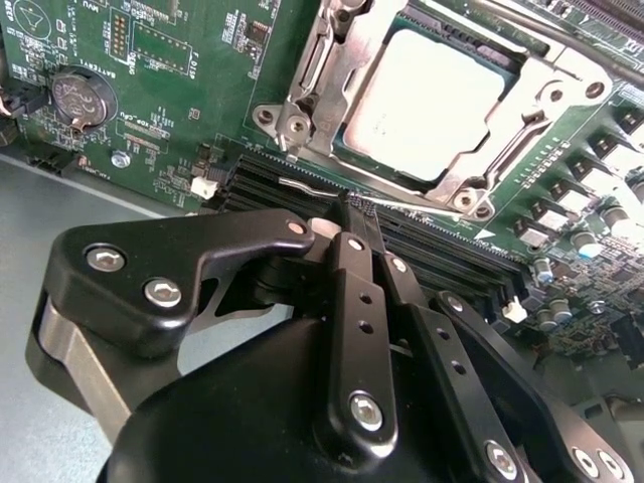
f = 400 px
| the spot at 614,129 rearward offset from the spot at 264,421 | 2.8in. |
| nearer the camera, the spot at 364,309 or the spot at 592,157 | The spot at 364,309. |
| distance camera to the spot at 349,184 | 6.4in. |
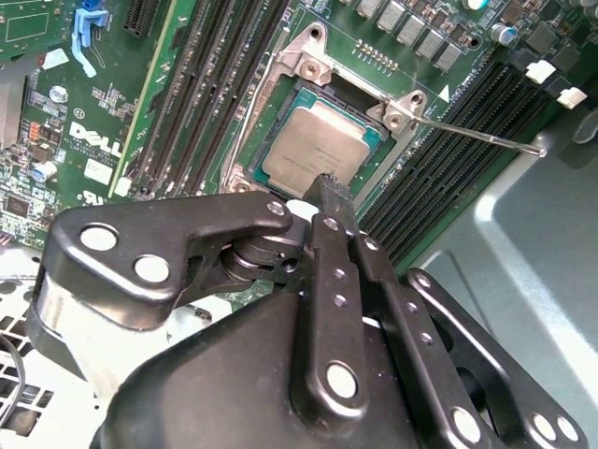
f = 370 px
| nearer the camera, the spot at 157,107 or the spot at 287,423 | The spot at 287,423. |
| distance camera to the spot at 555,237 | 6.2in. |
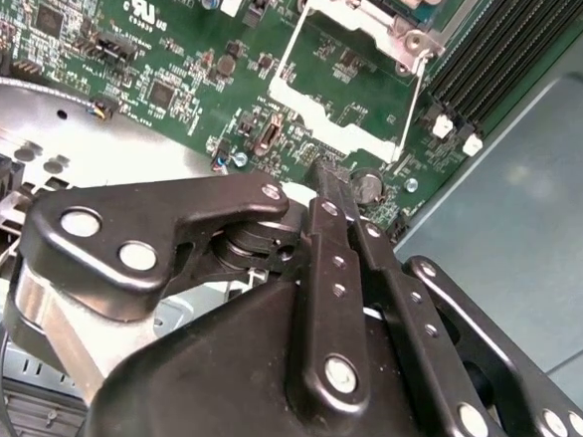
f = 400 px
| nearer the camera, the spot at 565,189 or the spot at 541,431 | The spot at 541,431. |
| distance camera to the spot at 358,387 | 2.5in. |
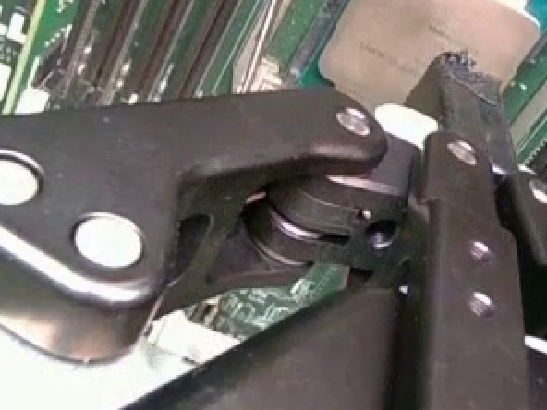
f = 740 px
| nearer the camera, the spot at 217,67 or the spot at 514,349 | The spot at 514,349. |
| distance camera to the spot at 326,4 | 6.8in. |
